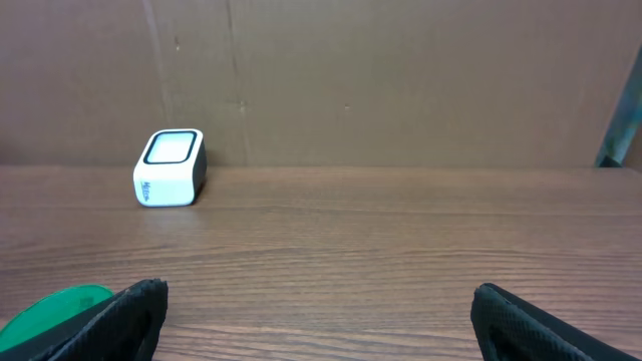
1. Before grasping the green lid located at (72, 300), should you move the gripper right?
nope
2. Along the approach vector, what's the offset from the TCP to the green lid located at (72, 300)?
9.8 centimetres
